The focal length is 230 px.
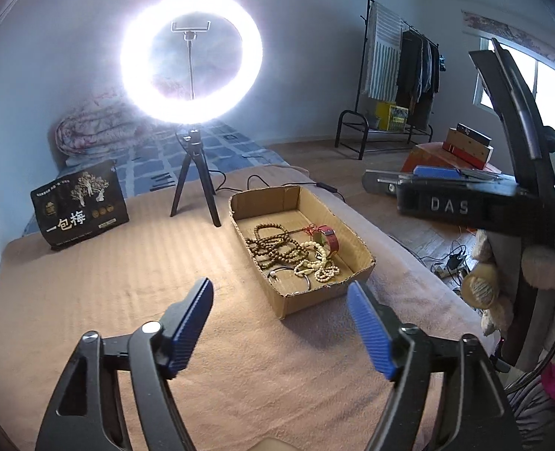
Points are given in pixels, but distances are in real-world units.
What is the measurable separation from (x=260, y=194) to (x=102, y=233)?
0.39 meters

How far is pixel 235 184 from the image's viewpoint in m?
0.62

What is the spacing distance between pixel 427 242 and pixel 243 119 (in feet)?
5.17

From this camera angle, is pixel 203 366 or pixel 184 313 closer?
pixel 184 313

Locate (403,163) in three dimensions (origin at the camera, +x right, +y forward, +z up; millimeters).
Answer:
(1201, 1883, 589)

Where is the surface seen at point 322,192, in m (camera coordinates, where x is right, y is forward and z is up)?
(0.127, 0.637, 0.094)

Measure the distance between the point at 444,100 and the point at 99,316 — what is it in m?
3.39

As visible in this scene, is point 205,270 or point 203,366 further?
point 205,270

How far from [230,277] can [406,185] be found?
12.46 inches

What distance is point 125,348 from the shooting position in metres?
0.06

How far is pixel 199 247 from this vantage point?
0.42 meters

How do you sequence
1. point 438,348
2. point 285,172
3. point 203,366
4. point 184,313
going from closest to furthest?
point 438,348, point 184,313, point 203,366, point 285,172

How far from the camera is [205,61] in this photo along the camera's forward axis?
1.064ft

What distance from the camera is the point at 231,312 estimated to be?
31.3 centimetres

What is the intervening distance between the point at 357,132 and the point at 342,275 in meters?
2.28

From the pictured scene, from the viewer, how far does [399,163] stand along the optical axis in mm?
1859

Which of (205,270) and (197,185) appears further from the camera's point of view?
(197,185)

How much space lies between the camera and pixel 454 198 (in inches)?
3.61

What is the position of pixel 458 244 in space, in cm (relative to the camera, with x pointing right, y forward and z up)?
(100.9, 97.4, -10.9)

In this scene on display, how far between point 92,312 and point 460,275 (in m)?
1.27

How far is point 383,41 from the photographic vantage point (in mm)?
1324

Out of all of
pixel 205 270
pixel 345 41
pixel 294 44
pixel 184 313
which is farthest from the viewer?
pixel 345 41

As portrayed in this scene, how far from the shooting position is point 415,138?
2650 millimetres
